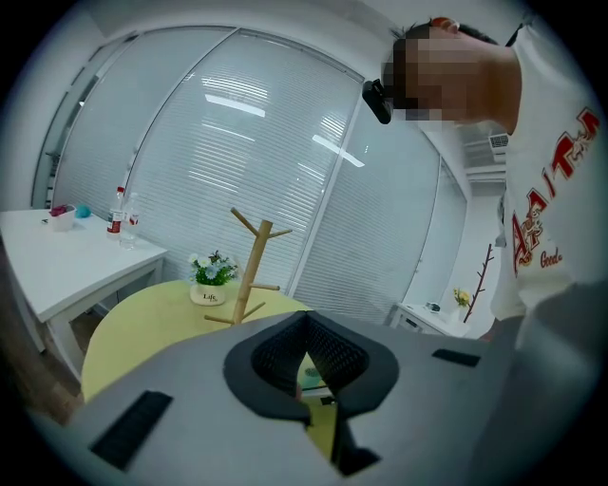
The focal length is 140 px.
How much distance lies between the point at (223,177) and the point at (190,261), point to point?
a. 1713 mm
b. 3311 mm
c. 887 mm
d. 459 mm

d

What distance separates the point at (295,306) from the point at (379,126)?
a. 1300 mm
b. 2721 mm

a

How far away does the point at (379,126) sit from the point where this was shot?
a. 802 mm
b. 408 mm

a

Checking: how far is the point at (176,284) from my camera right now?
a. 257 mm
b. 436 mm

b

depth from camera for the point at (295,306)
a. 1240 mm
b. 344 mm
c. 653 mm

c

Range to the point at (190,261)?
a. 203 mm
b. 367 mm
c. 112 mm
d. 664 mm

b

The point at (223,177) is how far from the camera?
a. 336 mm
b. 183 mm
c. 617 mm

c

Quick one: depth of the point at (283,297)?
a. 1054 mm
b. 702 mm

b

